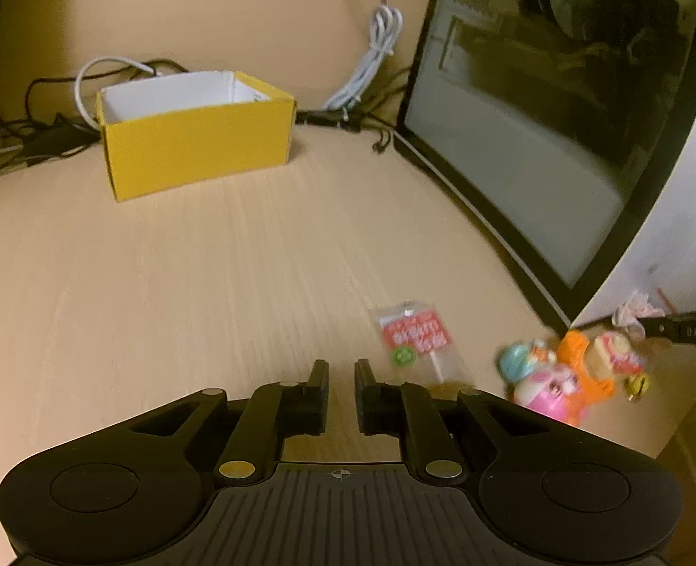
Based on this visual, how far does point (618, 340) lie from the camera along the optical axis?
21.3cm

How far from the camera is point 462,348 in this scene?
0.21m

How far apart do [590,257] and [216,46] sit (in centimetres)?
43.1

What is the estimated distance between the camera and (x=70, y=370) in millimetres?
140

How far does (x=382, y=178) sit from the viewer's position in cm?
35.6

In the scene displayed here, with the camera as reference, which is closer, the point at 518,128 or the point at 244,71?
the point at 518,128

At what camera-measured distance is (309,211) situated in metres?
0.28

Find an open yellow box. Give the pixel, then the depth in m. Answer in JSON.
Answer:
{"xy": [198, 147], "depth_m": 0.260}

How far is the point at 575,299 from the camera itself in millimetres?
213

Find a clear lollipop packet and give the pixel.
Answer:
[415, 339]

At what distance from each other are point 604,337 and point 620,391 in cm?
5.0

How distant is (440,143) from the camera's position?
342mm

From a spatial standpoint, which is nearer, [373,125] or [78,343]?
[78,343]

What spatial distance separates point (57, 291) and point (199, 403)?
17.7 centimetres

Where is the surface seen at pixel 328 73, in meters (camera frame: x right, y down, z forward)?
(-0.024, -0.268, 0.390)

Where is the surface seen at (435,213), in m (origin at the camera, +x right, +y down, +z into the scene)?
(0.084, -0.067, 0.328)

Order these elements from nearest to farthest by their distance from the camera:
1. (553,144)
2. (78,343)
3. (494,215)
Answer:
(78,343) < (553,144) < (494,215)

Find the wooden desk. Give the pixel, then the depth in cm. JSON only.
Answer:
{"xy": [175, 278], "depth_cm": 20.4}

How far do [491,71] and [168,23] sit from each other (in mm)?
351

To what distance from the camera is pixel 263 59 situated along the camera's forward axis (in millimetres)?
354
